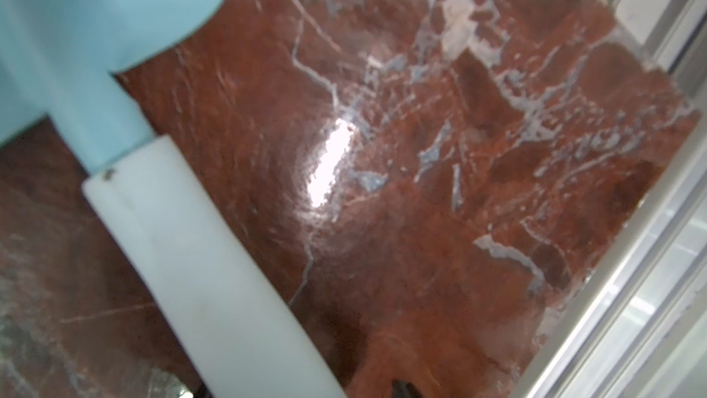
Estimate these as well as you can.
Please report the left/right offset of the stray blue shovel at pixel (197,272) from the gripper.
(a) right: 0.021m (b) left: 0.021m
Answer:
(b)
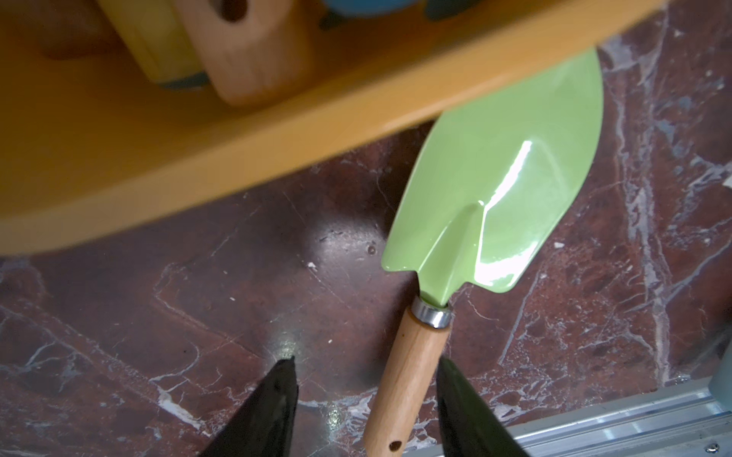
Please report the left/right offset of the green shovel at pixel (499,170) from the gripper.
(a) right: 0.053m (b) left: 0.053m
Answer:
(a)
